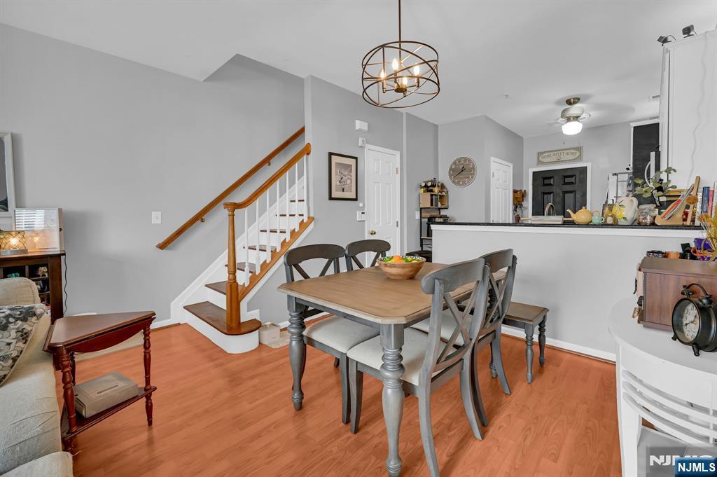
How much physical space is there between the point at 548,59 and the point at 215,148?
3.71 metres

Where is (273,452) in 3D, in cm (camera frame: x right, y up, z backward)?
(-42, -106, -163)

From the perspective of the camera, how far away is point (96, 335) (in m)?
1.45

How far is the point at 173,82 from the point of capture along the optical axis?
3479mm

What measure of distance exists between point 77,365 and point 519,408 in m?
3.21

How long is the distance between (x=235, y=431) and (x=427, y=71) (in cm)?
335

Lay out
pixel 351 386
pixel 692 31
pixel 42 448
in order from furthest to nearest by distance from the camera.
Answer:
1. pixel 692 31
2. pixel 351 386
3. pixel 42 448

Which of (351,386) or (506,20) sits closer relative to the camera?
(351,386)

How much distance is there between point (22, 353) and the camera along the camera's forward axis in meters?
1.27

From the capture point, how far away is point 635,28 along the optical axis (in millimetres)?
2855

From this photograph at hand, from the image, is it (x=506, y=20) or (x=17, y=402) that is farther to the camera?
(x=506, y=20)

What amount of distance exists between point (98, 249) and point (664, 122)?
479 cm

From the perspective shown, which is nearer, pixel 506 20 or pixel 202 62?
pixel 506 20

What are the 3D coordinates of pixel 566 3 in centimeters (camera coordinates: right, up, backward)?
(159, 180, -253)

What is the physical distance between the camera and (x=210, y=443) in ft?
5.58

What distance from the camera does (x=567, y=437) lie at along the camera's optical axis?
170cm

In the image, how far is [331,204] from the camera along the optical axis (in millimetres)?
4008

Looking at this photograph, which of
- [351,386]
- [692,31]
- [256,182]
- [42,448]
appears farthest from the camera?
[256,182]

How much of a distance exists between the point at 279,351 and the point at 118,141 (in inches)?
98.7

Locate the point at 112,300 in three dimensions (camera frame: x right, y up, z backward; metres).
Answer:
(-2.35, -0.59, -3.16)

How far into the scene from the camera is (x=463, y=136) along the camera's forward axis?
5.40 meters

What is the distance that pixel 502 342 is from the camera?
9.81 feet

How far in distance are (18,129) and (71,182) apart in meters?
0.51
